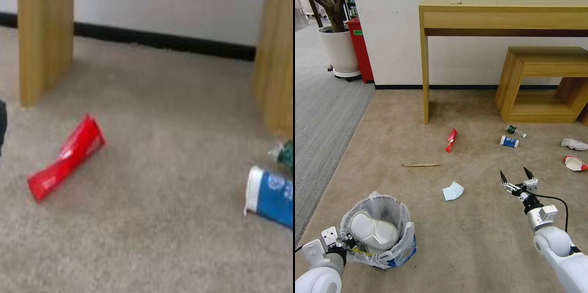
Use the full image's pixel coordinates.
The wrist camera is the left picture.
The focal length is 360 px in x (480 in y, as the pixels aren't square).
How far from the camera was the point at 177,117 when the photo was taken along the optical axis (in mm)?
992

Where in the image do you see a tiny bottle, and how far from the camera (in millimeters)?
(291, 156), 773 millimeters

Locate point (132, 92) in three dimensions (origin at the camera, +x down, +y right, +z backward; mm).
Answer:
(-128, -44, -1101)

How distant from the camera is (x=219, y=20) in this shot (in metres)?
1.43

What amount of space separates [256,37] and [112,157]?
89.5 centimetres

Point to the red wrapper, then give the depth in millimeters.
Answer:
(66, 158), 702 millimeters

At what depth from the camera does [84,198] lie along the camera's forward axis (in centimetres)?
67.7

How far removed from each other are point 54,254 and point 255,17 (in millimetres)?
1147

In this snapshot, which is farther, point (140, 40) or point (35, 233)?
point (140, 40)

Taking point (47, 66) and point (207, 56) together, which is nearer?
point (47, 66)

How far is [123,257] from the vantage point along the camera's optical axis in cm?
57.5

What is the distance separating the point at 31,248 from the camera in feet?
1.87

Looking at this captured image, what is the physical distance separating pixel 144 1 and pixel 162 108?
558 mm

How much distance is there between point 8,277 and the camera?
0.52 m

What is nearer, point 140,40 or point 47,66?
point 47,66

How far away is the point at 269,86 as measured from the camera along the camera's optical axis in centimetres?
100.2

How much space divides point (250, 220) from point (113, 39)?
3.235 ft

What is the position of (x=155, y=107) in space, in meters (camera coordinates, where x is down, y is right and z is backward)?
(-0.086, 0.023, -1.029)

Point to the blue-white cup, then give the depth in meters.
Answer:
(283, 200), 0.656 meters

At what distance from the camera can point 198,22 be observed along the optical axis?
1444 millimetres
